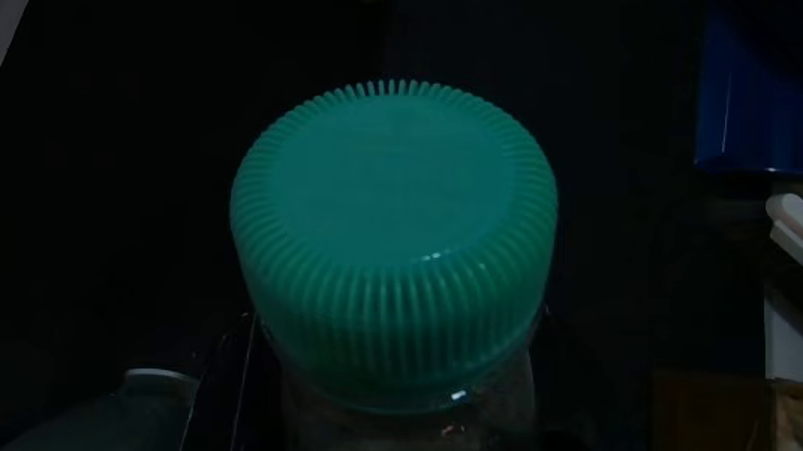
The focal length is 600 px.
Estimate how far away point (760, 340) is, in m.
0.62
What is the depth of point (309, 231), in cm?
6.1
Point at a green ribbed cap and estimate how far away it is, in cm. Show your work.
Position in the image: (394, 204)
Edge pixels: (235, 244), (552, 244)
Size in pixels = 552 - 235 = 317 px
Real size ≈ 3.3 cm
Distance from the camera = focal length × real size / size in pixels = 600 × 3.3 / 317 = 6.2 cm
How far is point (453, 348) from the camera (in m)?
0.06
